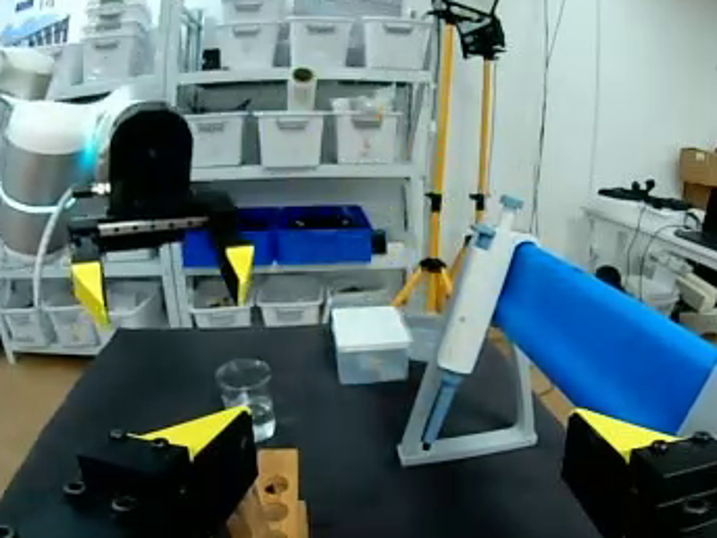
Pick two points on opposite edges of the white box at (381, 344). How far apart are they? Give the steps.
Physical span ≈ 10.8 cm
Edges: (335, 347), (412, 343)
Span in pixels = √((412 − 335)² + (347 − 343)²) = 77 px
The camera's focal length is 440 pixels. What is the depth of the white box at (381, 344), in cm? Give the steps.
Depth = focal length × physical span / span in pixels = 440 × 10.8 / 77 = 61.7 cm
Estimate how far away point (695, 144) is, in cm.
289.1
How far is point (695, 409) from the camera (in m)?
0.149
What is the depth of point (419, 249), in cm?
226.1
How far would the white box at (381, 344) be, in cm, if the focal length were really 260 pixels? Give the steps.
Depth = focal length × physical span / span in pixels = 260 × 10.8 / 77 = 36.5 cm
